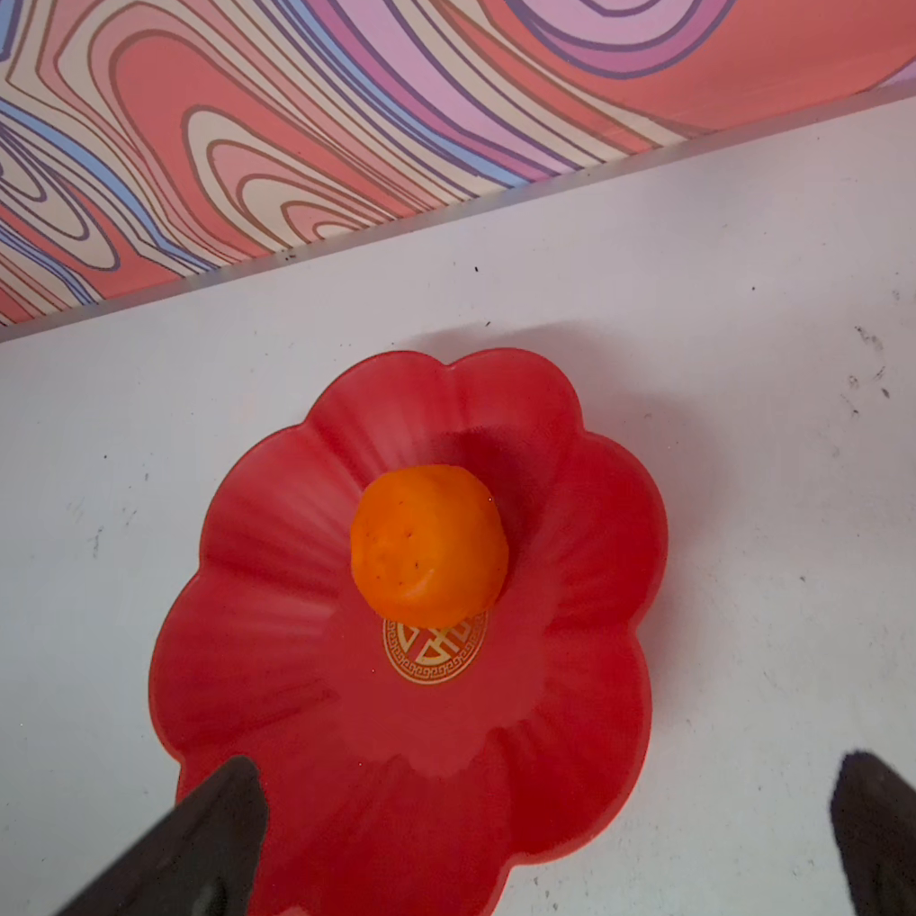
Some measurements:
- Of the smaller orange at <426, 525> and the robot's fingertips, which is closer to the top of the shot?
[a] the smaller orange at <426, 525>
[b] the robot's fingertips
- a
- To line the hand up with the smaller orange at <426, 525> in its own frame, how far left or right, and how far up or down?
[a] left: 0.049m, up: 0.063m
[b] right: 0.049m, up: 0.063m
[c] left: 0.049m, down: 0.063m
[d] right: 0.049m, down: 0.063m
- c
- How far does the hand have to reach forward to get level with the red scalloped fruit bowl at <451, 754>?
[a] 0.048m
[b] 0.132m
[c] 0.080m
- b
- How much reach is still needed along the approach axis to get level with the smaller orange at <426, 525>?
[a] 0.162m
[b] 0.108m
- a
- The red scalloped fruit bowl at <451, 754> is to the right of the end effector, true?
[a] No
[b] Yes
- a
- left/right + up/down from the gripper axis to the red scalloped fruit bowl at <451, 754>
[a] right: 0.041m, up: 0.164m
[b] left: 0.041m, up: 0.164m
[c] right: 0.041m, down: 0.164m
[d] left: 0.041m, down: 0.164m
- d
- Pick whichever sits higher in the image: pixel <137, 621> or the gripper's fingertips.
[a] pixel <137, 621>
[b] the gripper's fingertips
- a
